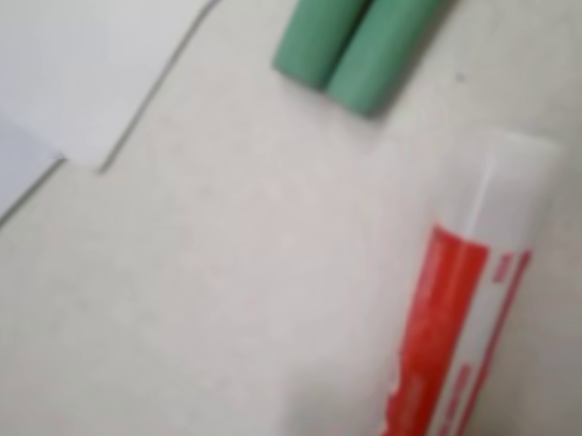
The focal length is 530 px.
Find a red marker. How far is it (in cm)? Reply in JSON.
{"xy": [477, 256], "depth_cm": 8.8}
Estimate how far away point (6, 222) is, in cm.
10.2
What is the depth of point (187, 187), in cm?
10.0
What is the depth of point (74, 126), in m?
0.095
